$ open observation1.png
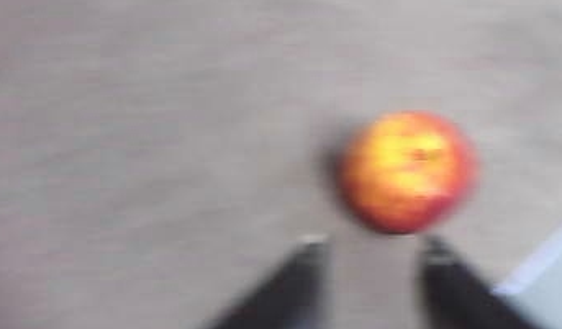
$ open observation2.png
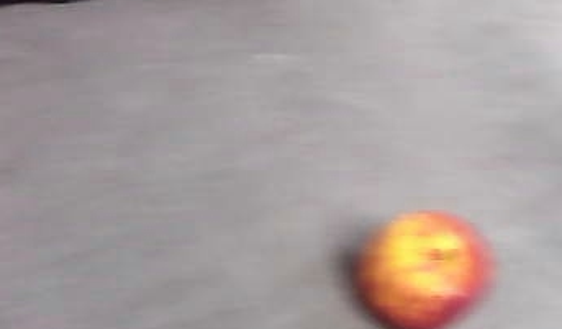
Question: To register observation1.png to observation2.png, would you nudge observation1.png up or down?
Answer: down

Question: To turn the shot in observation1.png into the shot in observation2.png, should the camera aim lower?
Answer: no

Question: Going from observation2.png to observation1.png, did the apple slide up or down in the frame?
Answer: up

